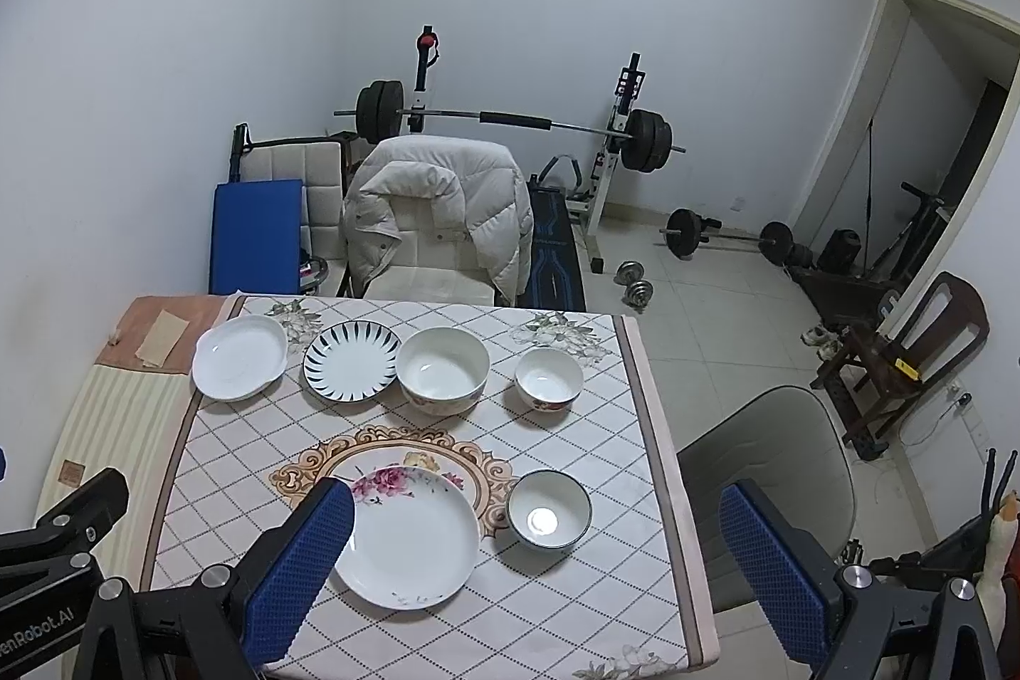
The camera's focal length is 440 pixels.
For a 16 cm opening, is the plain white bowl @ (549, 506) narrow enough?
A) No B) Yes
=> B) Yes
